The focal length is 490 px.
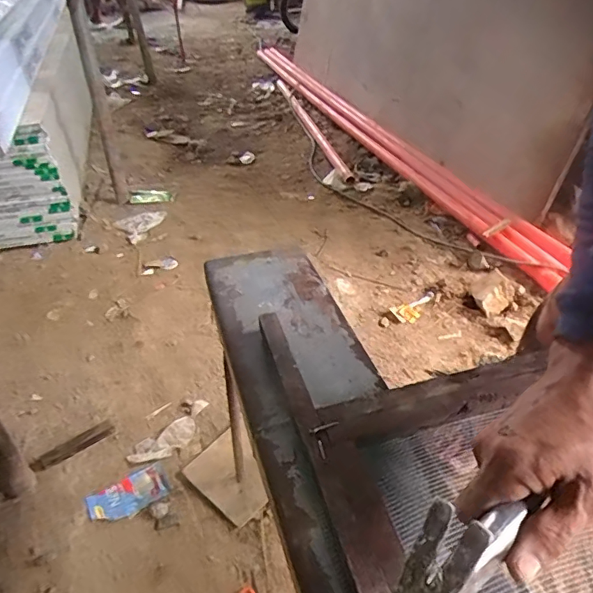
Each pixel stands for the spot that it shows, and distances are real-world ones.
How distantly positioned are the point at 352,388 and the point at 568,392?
22.7 centimetres

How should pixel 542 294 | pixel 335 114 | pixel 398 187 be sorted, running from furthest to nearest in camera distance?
1. pixel 335 114
2. pixel 398 187
3. pixel 542 294

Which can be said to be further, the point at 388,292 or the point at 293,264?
the point at 388,292

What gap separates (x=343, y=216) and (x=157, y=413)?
960mm

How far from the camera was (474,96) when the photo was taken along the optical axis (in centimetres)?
161.3

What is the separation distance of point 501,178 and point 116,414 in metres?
1.213

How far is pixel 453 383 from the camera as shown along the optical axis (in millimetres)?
482

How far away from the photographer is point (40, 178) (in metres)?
1.451

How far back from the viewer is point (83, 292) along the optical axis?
136.1cm

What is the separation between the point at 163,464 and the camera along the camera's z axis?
0.907 metres

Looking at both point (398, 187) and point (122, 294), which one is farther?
point (398, 187)

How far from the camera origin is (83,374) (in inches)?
43.60

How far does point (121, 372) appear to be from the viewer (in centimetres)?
109.8

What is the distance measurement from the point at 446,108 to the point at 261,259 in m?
1.273

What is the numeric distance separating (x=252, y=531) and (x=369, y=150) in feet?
5.468

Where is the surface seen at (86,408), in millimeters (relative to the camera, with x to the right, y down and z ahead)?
(-435, 231, 1024)

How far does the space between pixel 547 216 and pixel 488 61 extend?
577mm

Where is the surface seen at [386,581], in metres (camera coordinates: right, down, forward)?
(0.064, 0.201, 0.347)

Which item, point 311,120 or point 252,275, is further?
point 311,120

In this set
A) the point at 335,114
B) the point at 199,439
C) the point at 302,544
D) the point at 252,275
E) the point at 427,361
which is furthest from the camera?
the point at 335,114

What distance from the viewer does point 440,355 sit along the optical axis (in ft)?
3.686

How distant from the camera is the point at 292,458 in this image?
1.478 feet

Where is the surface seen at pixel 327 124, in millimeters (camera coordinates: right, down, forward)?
(146, -813, 2332)
